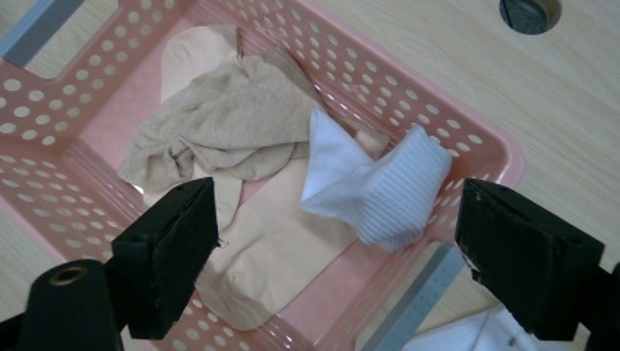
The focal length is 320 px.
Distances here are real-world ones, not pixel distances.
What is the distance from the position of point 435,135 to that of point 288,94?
111mm

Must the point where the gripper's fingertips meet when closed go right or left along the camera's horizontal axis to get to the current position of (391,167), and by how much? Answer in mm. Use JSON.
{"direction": "right", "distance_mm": 37}

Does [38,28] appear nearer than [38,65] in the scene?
Yes

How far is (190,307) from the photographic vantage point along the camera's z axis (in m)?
0.22

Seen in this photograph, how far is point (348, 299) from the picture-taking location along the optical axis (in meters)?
0.24

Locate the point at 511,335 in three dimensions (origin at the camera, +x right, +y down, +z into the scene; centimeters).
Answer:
(14.0, 11.2, 21.9)

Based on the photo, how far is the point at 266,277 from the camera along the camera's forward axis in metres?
0.24

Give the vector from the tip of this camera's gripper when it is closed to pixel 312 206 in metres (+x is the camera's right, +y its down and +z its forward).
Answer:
(-0.007, 0.015, 0.100)

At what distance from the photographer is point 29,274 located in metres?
0.26

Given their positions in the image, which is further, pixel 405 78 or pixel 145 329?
pixel 405 78

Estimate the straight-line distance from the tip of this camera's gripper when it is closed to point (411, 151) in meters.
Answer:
0.08

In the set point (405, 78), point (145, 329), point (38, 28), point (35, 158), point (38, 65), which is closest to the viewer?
point (145, 329)

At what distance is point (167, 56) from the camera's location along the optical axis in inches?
10.90

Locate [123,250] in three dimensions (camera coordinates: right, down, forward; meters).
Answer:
(-0.037, 0.015, 0.062)

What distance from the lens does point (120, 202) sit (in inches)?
10.38

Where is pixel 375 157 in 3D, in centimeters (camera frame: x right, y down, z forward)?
(5.0, -1.4, 24.0)

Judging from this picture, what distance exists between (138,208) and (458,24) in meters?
0.31

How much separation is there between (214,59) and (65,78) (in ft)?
0.36

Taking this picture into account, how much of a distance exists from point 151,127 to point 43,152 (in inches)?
3.42

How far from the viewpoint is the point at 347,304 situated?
23.9cm

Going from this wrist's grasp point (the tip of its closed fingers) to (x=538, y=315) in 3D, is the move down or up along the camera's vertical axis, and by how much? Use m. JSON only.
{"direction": "down", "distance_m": 0.022}

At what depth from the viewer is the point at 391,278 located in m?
0.20

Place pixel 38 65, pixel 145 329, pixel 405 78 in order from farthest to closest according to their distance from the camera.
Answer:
pixel 38 65, pixel 405 78, pixel 145 329

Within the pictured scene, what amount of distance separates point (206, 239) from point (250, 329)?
6.91 inches

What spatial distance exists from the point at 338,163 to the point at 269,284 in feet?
0.35

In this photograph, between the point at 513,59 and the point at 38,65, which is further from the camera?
the point at 38,65

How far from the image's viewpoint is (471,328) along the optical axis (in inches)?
9.02
